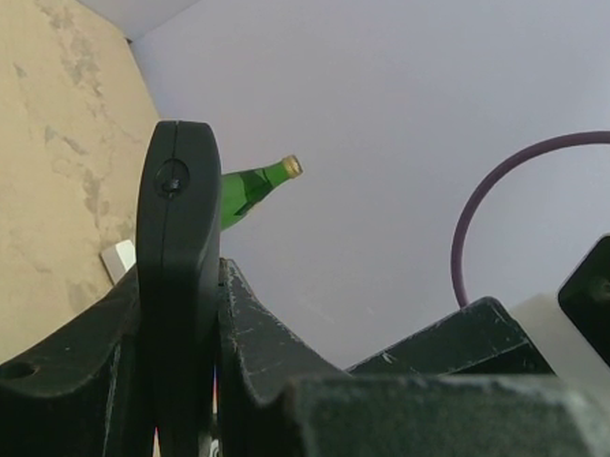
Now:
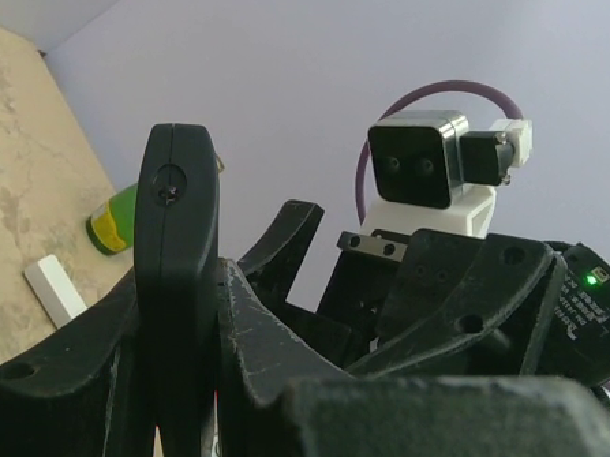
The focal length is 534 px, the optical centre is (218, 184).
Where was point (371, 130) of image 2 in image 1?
moved
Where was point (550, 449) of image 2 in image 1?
on the gripper
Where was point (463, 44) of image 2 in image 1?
[564, 68]
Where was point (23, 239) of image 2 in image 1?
[102, 221]
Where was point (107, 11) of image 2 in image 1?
[195, 5]
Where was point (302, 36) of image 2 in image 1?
[391, 45]
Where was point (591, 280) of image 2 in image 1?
out of view
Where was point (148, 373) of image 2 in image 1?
on the gripper
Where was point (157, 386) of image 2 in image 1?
on the gripper
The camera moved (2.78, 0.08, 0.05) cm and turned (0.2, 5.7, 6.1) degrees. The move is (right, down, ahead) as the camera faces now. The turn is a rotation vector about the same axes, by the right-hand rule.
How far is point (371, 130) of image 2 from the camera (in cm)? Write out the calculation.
Same point in image 1: it moved, so can't triangulate
Estimated depth ≈ 25.8 cm
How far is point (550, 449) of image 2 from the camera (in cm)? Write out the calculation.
Same point in image 1: it moves with the camera, so can't triangulate
Estimated depth ≈ 3.0 cm
